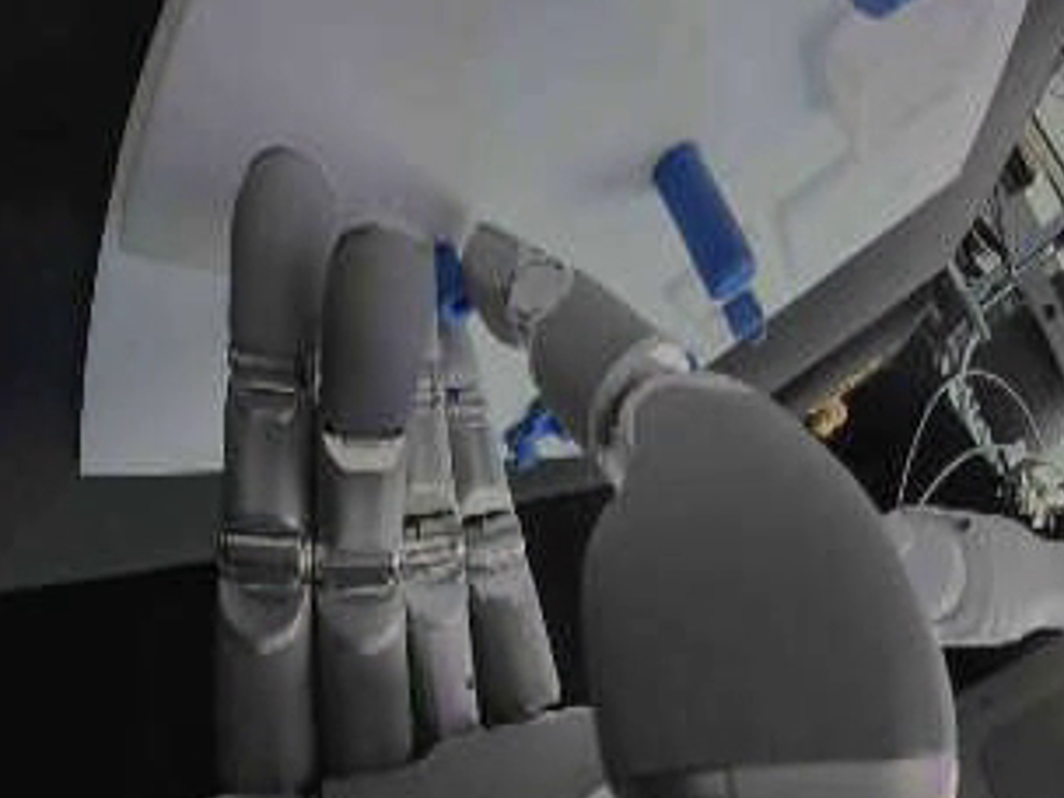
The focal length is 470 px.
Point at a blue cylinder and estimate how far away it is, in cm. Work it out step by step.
Location: (687, 190)
Endpoints: (668, 151), (739, 292)
Apparent size = √((739 - 668)² + (292 - 151)²) = 158 px
True size ≈ 4.2 cm
Distance from the camera = focal length · true size / apparent size = 470 · 4.2 / 158 = 12.5 cm
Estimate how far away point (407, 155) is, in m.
0.100
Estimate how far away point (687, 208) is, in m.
0.129
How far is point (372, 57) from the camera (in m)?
0.076
